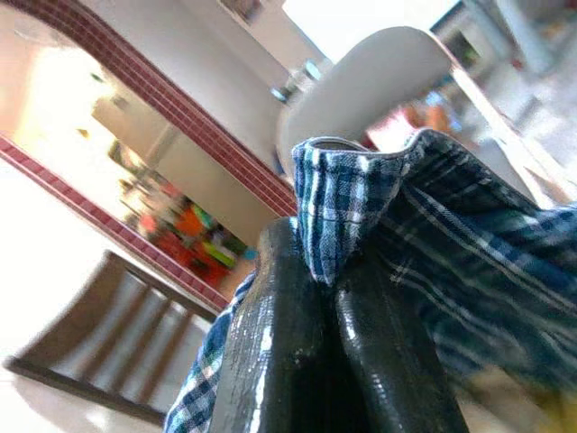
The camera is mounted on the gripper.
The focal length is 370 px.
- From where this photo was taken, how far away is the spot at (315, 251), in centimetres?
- About 6.9 centimetres from the camera.
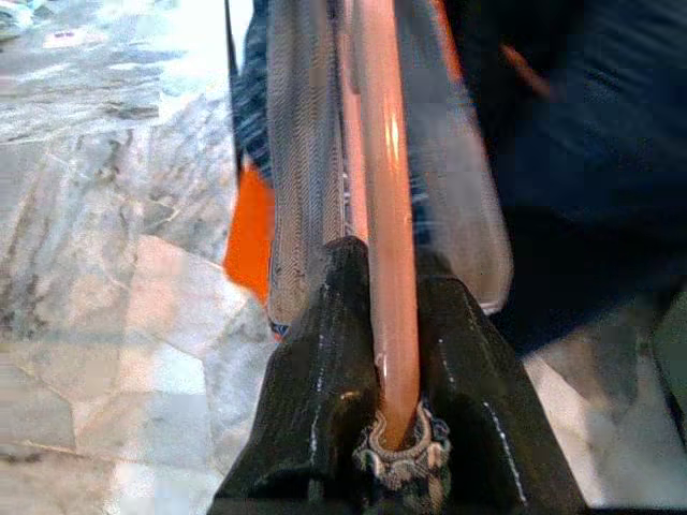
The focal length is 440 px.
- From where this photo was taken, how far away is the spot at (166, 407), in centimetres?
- About 81.9 centimetres from the camera.
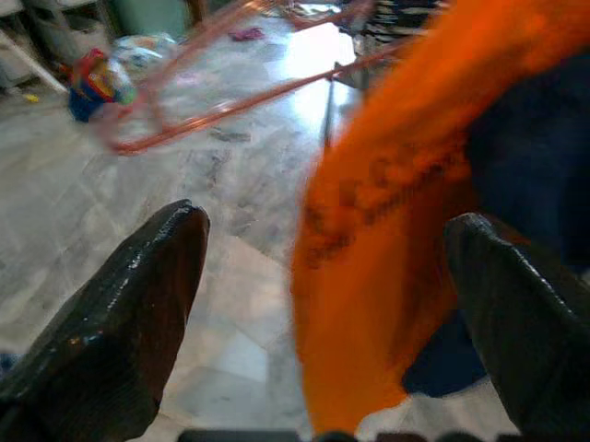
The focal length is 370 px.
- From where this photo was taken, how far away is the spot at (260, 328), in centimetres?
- About 90.0 centimetres from the camera.
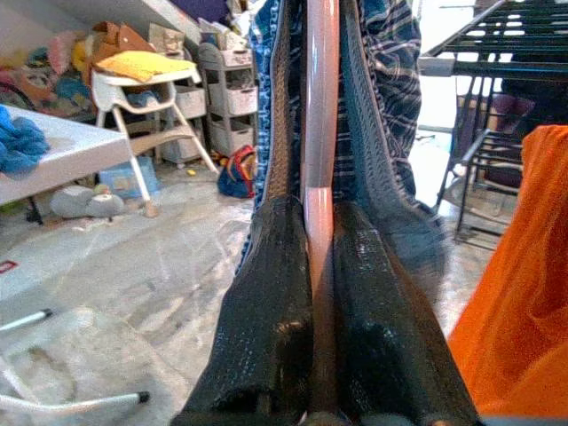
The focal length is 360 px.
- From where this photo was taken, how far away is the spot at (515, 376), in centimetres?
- About 45.8 centimetres from the camera.
